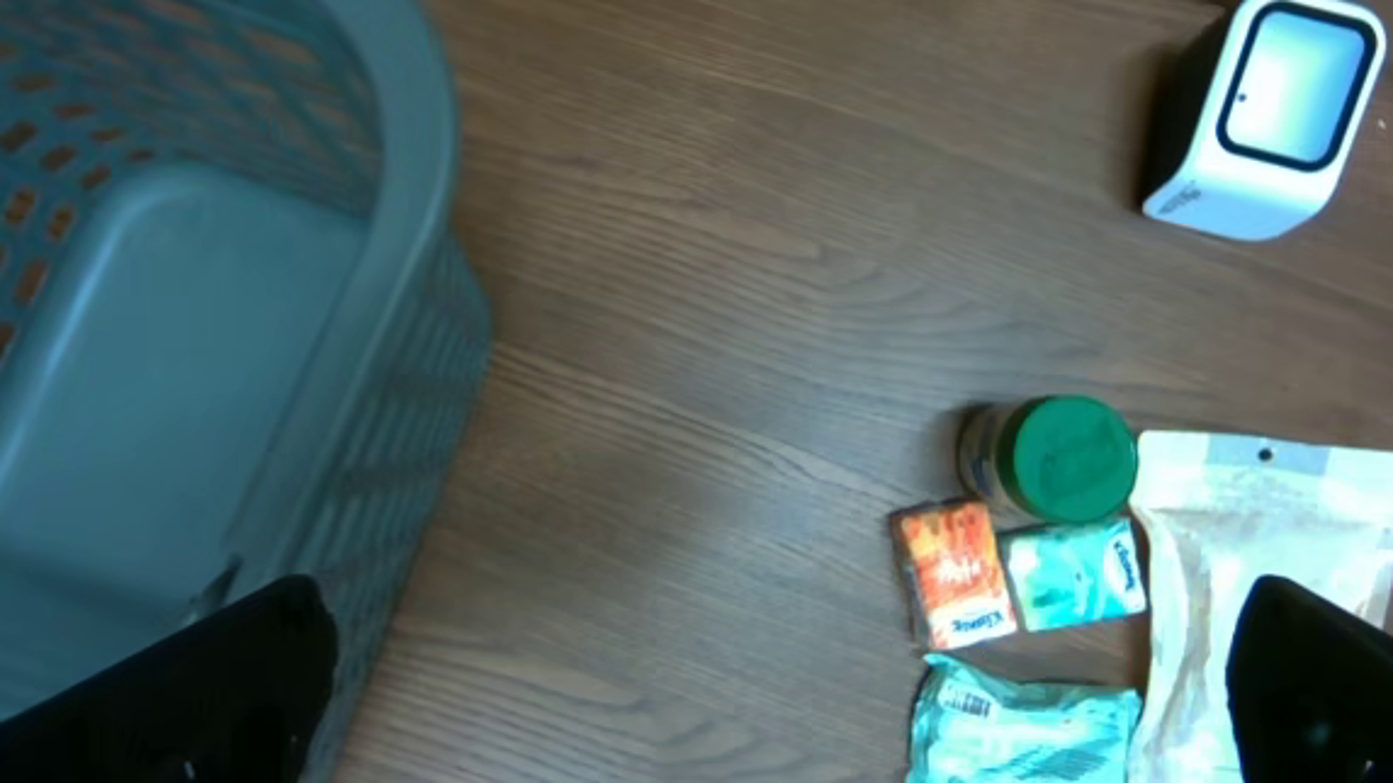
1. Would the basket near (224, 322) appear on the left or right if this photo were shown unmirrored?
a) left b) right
a
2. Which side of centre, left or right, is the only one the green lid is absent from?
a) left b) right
a
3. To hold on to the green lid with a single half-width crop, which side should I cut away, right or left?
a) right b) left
b
